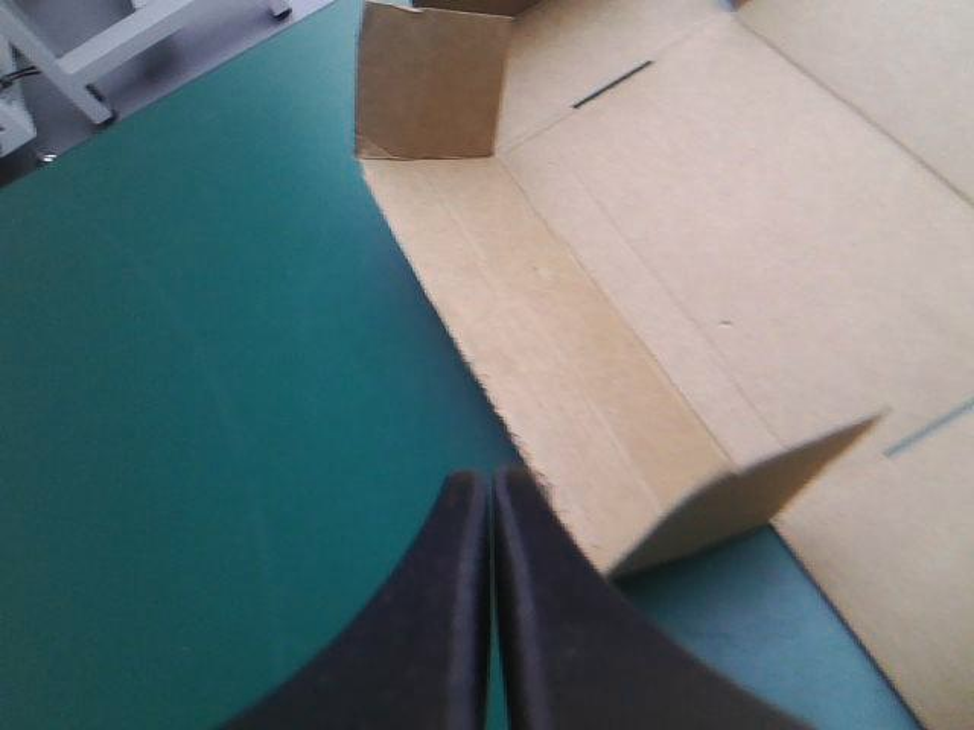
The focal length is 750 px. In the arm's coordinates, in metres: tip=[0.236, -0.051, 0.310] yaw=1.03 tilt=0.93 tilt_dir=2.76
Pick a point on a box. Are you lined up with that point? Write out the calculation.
Box: pixel (717, 259)
Spot straight below the gripper: (612, 690)
Error right in the picture: about 0.082 m
Error up in the picture: about 0.210 m
Picture right, in the arm's axes = (cos(yaw), sin(yaw)) = (cos(1.03), sin(1.03)) = (0.515, 0.857)
Picture up, in the arm's axes = (-sin(yaw), cos(yaw)) = (-0.857, 0.515)
Move = error right * picture right + error up * picture up = 0.082 * (0.515, 0.857) + 0.210 * (-0.857, 0.515) = (-0.138, 0.178) m
New position = tip + move = (0.236, -0.051) + (-0.138, 0.178) = (0.098, 0.127) m
Length of the move = sqrt((-0.138)^2 + 0.178^2) = 0.225 m
Lined up (within 0.02 m)? 0.225 >= 0.02, so no
